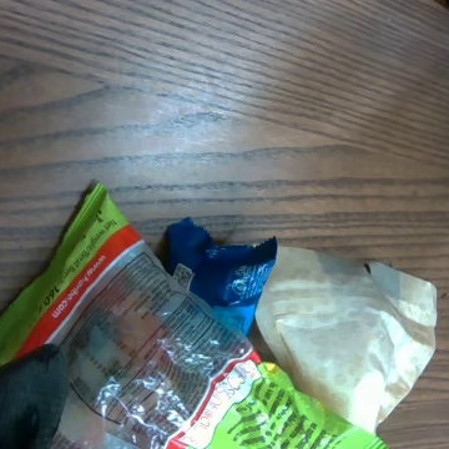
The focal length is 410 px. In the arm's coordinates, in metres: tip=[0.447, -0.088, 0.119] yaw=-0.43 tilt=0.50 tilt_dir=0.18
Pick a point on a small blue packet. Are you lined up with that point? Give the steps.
Small blue packet: at (223, 270)
Going straight down, the gripper lands at: (181, 262)
Error right in the picture ≈ 0.016 m
Error up in the picture ≈ -0.001 m
Picture right, in the arm's axes = (cos(yaw), sin(yaw)) = (cos(-0.43), sin(-0.43)) = (0.909, -0.417)
Picture up, in the arm's axes = (-sin(yaw), cos(yaw)) = (0.417, 0.909)
Move = error right * picture right + error up * picture up = 0.016 * (0.909, -0.417) + (-0.001) * (0.417, 0.909) = (0.014, -0.008) m
Goal = tip + move = (0.447, -0.088) + (0.014, -0.008) = (0.461, -0.096) m
Length of the move = sqrt(0.014^2 + (-0.008)^2) = 0.016 m
Lined up (within 0.02 m)? 0.016 < 0.02, so yes
